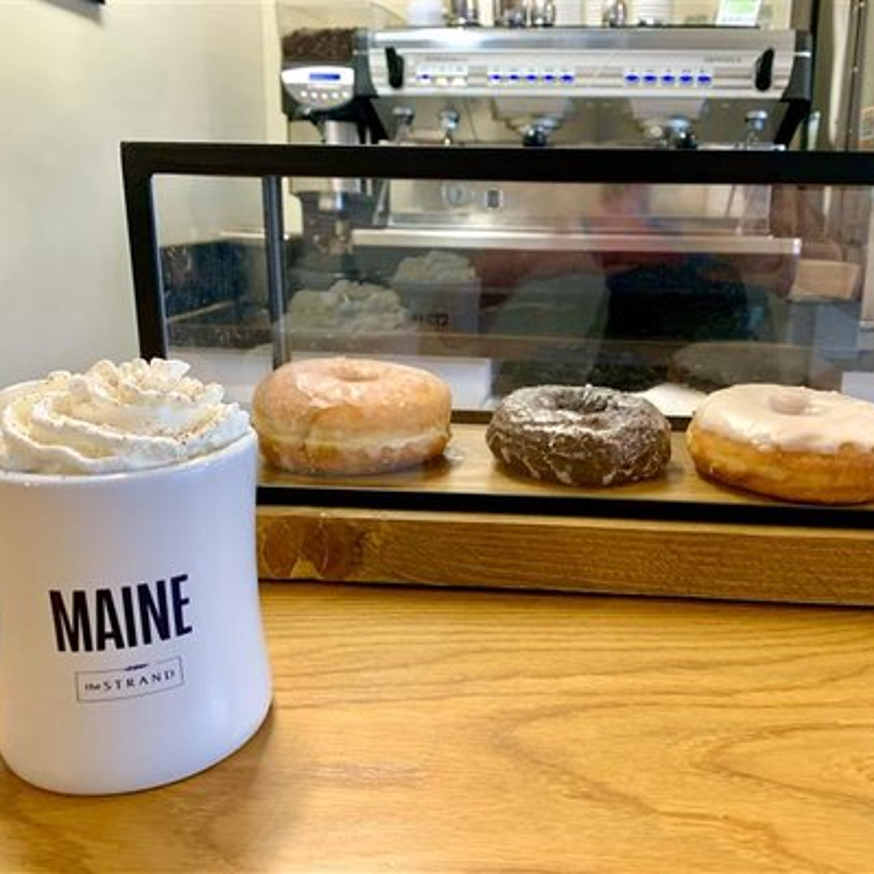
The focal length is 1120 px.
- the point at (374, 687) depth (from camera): 40.8 cm.
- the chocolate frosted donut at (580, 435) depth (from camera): 48.5 cm.
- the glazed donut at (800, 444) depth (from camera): 47.0 cm.
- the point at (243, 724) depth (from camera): 37.7 cm.
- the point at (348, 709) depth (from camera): 39.7 cm.
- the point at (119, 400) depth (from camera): 36.4 cm.
